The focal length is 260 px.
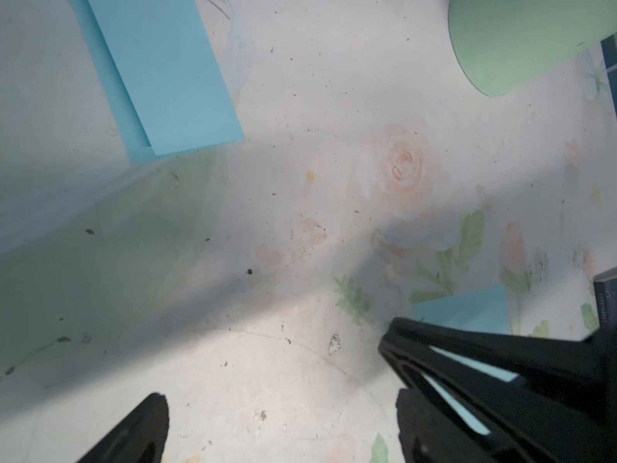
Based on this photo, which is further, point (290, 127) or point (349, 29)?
point (349, 29)

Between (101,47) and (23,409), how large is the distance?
0.164 meters

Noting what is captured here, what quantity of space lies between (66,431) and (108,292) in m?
0.060

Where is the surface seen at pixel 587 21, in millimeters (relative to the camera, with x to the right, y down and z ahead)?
(188, -133, 208)

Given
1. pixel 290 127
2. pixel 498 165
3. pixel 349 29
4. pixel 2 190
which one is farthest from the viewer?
pixel 498 165

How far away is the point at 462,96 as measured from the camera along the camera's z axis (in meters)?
0.266

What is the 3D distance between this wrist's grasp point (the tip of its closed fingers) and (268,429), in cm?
7.7

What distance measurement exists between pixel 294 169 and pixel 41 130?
0.130 metres

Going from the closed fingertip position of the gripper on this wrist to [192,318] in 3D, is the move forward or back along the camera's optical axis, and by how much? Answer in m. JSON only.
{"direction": "forward", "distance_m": 0.041}

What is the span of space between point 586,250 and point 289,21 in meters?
0.425

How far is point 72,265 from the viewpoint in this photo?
0.110 m

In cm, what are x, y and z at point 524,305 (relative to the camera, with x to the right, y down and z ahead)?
(21.6, 7.1, 28.2)

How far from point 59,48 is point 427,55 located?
0.864 ft

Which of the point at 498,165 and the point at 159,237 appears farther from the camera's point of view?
the point at 498,165

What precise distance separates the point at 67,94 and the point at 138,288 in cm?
9.4

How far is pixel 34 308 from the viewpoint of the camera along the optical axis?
10.2cm

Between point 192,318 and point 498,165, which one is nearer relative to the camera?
point 192,318

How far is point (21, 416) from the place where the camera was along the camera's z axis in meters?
0.095

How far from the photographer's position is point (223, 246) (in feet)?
0.474

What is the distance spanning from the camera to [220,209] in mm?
146

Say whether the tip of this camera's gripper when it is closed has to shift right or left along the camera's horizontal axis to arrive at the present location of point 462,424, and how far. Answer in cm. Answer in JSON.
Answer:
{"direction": "right", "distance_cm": 8.0}

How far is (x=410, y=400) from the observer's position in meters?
0.085

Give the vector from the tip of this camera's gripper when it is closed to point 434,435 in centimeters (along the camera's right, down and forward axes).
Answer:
(4.3, -0.5, -2.1)

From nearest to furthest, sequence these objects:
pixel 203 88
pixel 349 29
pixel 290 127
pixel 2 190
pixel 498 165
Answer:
pixel 2 190, pixel 203 88, pixel 290 127, pixel 349 29, pixel 498 165

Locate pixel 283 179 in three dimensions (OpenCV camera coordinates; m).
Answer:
(-0.017, -0.030, 0.168)

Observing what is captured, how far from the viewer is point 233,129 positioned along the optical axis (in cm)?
15.5

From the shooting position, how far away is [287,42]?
180mm
